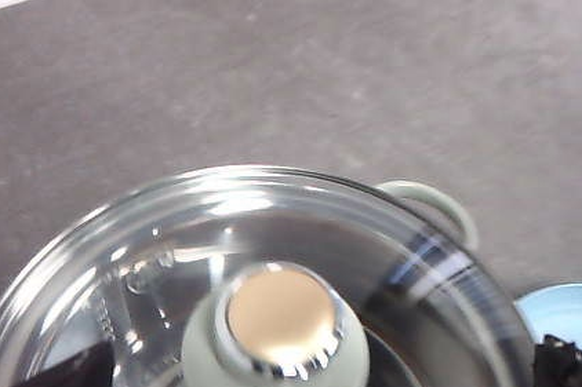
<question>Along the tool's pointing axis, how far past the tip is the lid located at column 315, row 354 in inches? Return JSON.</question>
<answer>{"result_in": 2.8}</answer>
